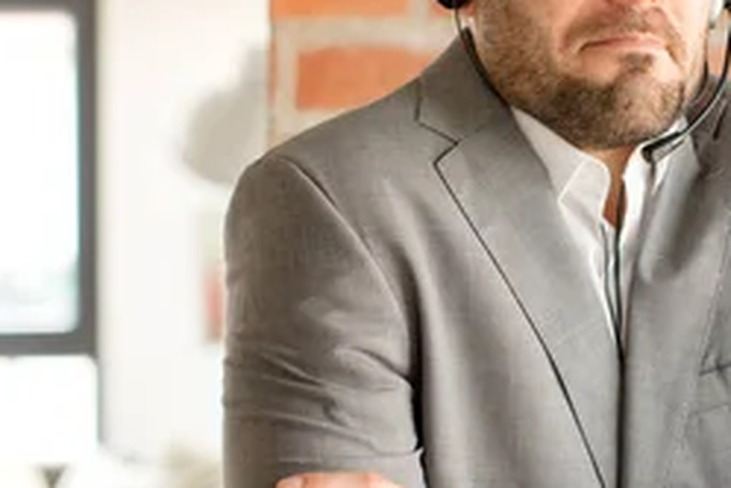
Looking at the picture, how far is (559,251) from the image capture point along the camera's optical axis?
1.31 metres

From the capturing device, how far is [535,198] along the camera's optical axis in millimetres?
1321

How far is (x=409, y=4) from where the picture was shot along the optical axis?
171 cm

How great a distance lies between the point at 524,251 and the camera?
1304 millimetres

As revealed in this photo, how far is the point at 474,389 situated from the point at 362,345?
0.35 ft

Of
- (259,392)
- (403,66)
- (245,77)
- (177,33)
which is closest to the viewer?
(259,392)

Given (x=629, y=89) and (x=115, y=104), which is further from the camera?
(x=115, y=104)

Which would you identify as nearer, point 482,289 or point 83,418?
point 482,289

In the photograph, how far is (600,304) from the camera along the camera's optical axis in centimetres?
131

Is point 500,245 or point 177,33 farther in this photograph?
point 177,33

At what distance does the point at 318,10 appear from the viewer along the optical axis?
1716mm

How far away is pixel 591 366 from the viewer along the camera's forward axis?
130 cm

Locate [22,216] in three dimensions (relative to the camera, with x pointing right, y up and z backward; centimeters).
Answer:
(-128, 11, -620)

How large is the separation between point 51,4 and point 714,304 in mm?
5112

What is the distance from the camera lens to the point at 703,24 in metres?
1.35

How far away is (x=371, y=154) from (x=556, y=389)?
24 centimetres

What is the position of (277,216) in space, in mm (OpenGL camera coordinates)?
(-69, 22, -1284)

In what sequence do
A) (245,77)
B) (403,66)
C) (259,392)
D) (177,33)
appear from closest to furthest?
(259,392) → (403,66) → (245,77) → (177,33)

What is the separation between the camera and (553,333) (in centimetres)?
129

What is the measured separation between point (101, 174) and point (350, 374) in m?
4.99

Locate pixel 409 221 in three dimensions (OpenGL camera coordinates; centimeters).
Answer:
(4, 2, -129)

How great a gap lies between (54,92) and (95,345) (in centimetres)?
96

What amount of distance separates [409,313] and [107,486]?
396cm
